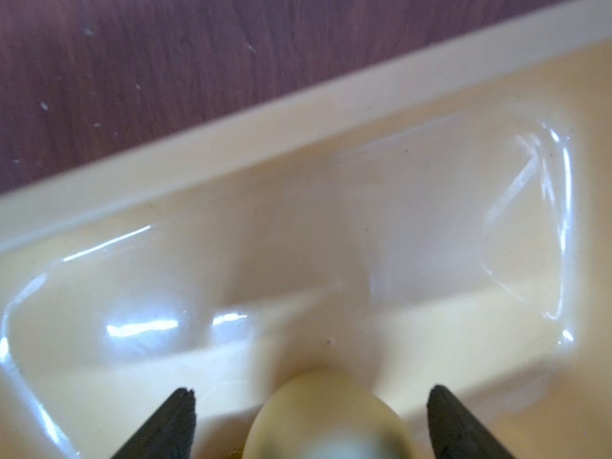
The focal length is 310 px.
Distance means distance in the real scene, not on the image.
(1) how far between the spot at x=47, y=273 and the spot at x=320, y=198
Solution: 91 mm
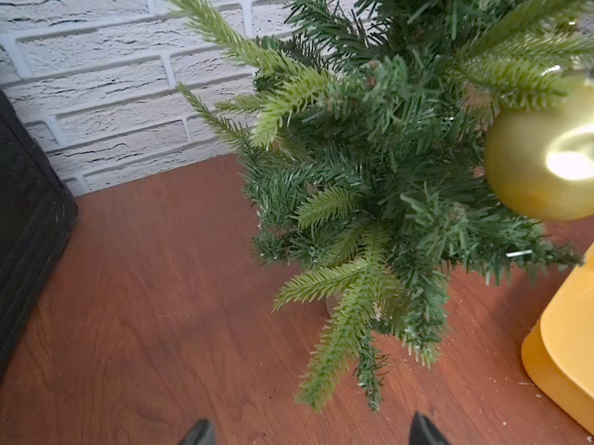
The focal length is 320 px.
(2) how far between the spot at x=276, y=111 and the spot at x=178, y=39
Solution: 409 mm
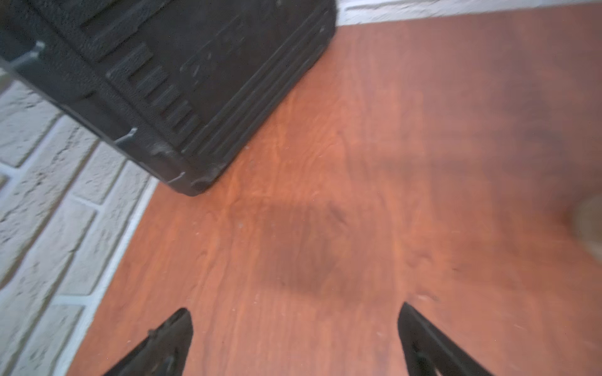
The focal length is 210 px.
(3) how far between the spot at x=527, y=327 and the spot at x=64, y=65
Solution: 385 mm
